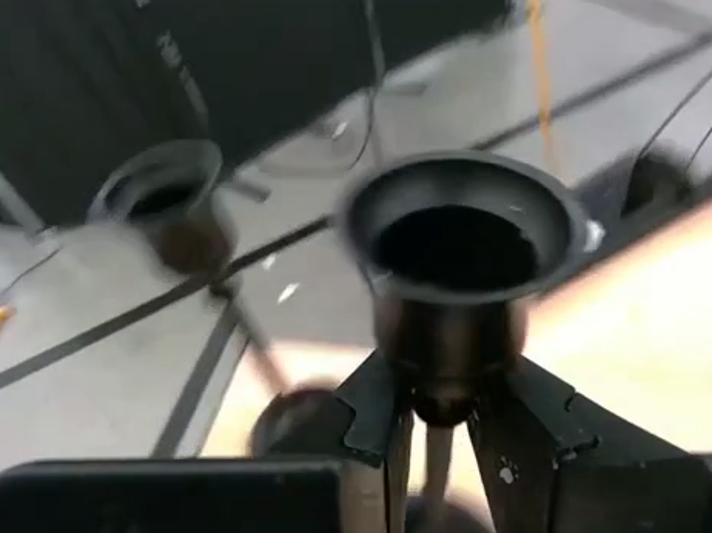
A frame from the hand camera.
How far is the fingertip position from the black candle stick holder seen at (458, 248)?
2.8 cm
